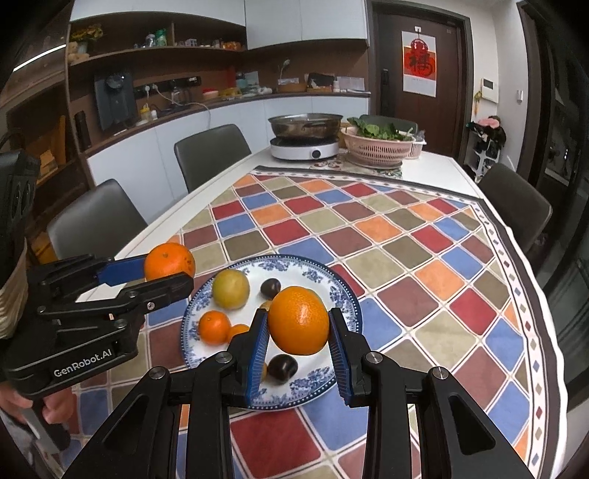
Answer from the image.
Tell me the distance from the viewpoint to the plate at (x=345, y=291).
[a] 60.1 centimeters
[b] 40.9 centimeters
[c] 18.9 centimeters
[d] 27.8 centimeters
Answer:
d
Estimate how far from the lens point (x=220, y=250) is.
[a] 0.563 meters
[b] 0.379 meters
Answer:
b
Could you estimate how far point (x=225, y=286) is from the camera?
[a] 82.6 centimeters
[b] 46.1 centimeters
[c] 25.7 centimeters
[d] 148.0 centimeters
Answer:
c
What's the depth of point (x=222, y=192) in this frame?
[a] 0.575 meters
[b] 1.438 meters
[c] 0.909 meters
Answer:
a
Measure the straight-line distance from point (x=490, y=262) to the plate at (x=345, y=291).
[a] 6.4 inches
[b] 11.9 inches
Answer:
b
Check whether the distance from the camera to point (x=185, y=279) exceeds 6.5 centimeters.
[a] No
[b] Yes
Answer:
b
